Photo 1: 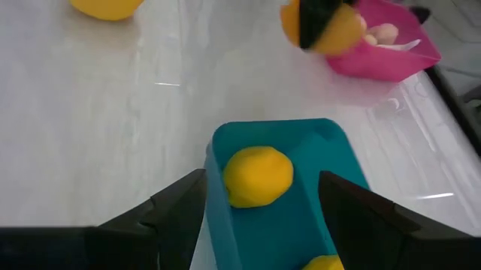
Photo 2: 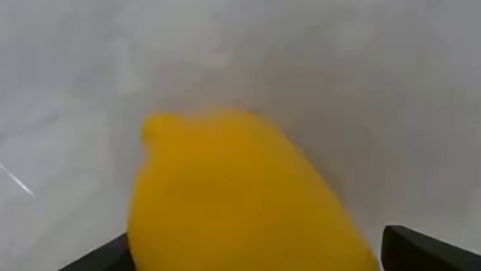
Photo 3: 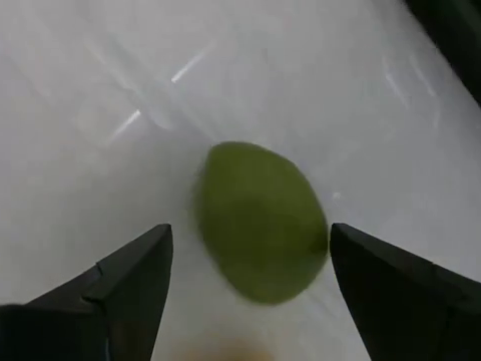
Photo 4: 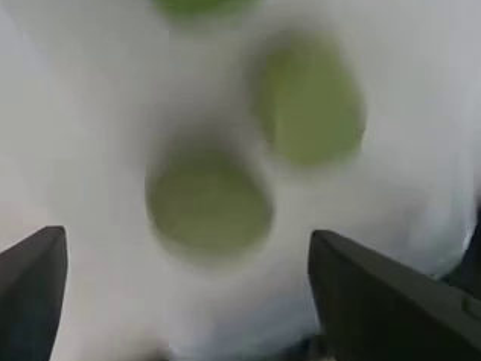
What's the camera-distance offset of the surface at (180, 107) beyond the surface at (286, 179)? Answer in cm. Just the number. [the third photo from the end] 3.1
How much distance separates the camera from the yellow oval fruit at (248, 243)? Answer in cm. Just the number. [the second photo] 8.1
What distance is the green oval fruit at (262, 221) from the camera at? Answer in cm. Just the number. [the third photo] 11.3
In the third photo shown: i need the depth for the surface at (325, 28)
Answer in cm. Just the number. 14.7
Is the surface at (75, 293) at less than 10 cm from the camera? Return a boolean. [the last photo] False
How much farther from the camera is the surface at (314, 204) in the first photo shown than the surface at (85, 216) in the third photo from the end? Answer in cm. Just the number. 11.4
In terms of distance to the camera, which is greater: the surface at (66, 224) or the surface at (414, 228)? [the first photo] surface at (66, 224)
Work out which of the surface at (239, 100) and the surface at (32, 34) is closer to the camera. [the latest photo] surface at (32, 34)
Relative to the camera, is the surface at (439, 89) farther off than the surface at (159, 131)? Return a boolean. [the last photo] True
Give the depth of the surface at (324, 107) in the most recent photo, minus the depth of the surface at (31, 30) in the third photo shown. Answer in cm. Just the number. 8.4
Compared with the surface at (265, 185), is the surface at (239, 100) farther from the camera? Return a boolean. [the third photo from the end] True
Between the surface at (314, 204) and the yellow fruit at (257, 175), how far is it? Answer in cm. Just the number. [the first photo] 9.6
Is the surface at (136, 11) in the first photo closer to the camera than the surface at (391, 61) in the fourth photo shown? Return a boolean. False
